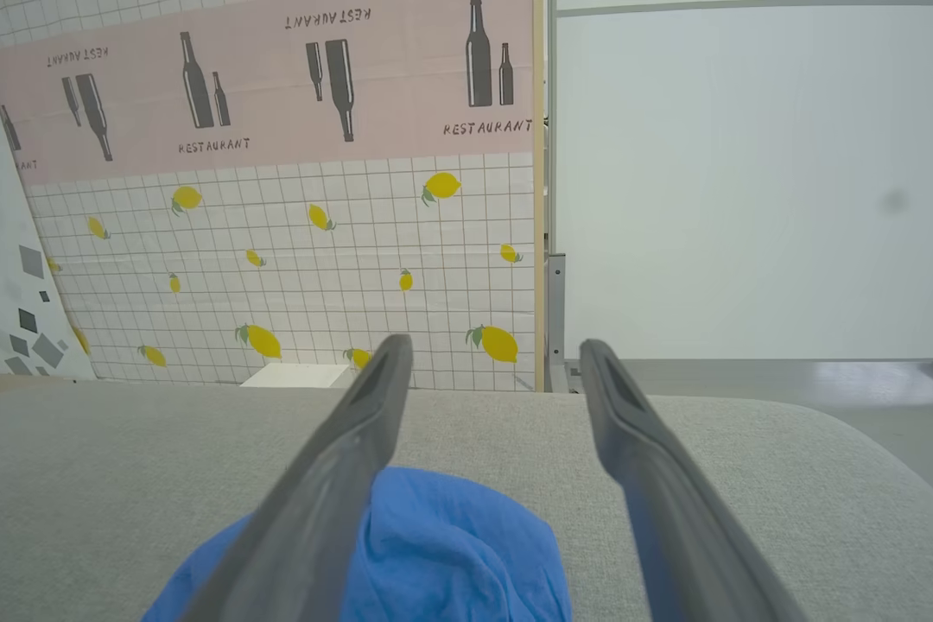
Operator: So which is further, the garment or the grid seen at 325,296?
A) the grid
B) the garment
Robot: A
